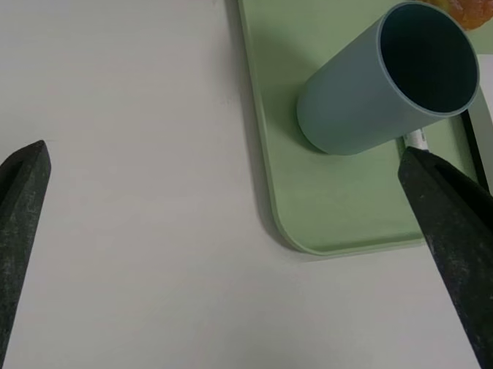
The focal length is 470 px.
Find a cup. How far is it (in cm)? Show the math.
Pixel: (377, 90)
Opposite edges: (363, 32), (405, 134)
Apparent size = √((405 − 363)² + (134 − 32)²) = 110 px
Real size ≈ 6.7 cm
Depth = focal length × real size / apparent size = 470 × 6.7 / 110 = 28.6 cm
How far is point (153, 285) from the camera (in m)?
0.30
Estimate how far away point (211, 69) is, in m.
0.35
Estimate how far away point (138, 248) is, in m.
0.30
